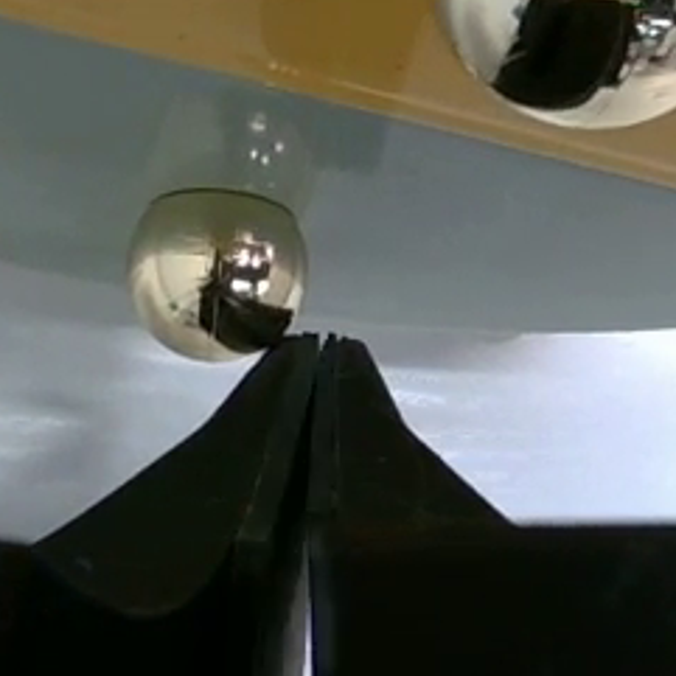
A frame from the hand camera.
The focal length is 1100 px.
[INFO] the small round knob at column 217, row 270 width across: 0.8 in.
